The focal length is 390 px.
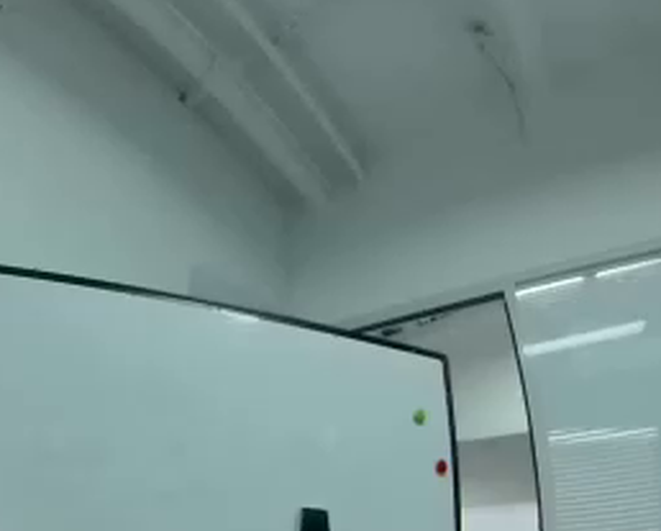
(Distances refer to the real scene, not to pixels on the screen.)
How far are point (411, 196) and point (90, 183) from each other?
1.698m

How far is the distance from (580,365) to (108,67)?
242.2 centimetres

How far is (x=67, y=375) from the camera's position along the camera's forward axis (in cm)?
52.0

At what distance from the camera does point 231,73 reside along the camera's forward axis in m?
1.939

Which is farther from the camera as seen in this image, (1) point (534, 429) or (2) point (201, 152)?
(2) point (201, 152)

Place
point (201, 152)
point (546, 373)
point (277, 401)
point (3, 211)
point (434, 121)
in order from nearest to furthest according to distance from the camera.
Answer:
point (277, 401), point (3, 211), point (546, 373), point (201, 152), point (434, 121)

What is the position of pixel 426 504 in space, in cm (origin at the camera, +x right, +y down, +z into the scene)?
(21.7, 46.0, 69.2)

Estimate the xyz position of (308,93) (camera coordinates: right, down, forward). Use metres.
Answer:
(-0.089, -0.922, 2.131)

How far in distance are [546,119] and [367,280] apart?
4.433 ft

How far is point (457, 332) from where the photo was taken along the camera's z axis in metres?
1.991

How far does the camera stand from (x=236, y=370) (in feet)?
2.209

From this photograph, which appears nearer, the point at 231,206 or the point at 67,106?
the point at 67,106

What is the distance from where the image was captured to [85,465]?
1.479 ft

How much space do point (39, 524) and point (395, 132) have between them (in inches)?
100.31

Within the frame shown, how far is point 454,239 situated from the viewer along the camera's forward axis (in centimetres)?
209.1

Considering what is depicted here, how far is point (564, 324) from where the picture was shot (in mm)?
1675

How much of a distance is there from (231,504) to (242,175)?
209.4 cm

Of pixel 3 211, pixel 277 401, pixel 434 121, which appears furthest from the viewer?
pixel 434 121

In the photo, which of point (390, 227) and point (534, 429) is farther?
point (390, 227)

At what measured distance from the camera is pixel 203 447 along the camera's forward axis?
559 mm

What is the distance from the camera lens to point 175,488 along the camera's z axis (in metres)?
0.497

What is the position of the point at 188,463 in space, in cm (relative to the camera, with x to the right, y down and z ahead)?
(-22.2, 31.1, 53.2)

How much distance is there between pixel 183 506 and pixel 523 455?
1.619 meters
